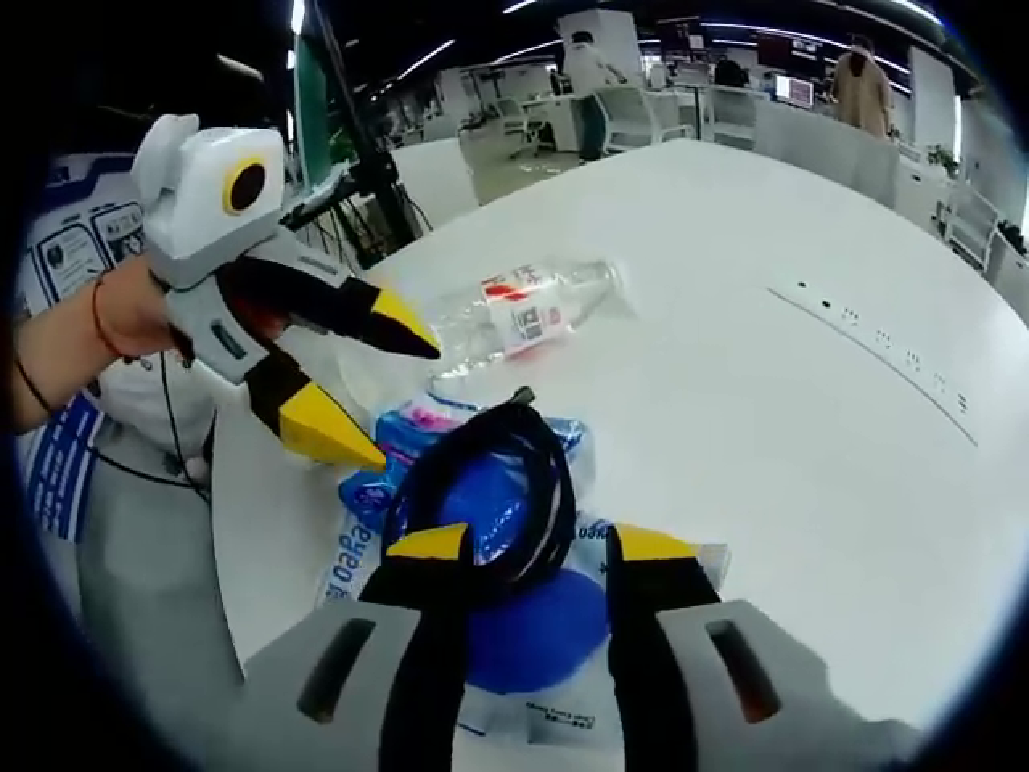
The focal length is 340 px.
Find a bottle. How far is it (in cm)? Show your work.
Location: (512, 312)
Edges: (505, 274), (534, 344)
Size in pixels = sqrt((534 - 505)^2 + (344 - 274)^2) = 76 px
True size: about 5.4 cm
Depth = focal length * true size / size in pixels = 340 * 5.4 / 76 = 24.2 cm
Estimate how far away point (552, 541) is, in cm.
12.5
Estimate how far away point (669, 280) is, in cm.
28.5
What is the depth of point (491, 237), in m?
0.423
